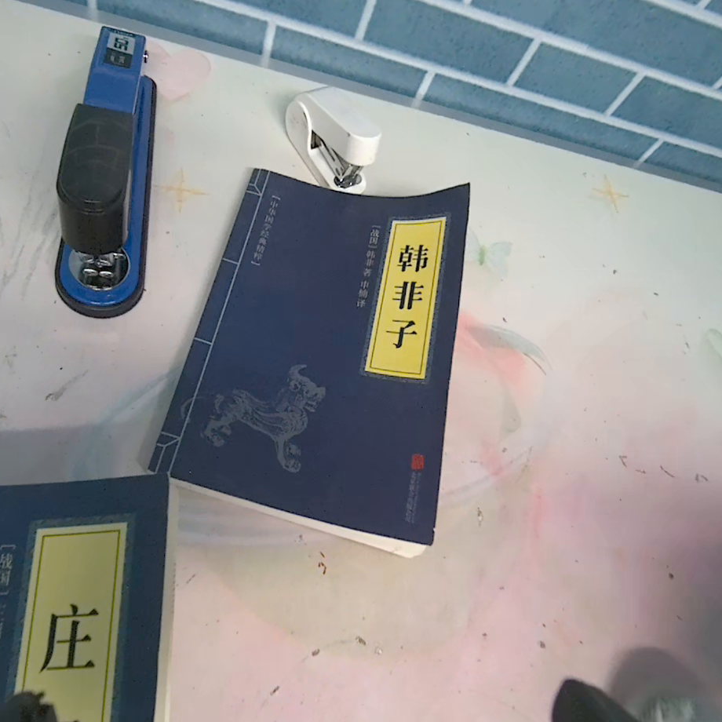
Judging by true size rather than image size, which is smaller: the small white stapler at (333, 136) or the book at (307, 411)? small white stapler
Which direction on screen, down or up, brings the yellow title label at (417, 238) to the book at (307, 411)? down
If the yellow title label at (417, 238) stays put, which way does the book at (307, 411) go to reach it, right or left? right
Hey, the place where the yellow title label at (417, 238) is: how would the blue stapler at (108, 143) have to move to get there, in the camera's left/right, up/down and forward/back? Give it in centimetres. right: 14.6, down: 2.1 and forward: 6.2
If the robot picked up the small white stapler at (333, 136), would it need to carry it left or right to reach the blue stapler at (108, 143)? left
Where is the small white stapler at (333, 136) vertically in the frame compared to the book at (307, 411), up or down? up
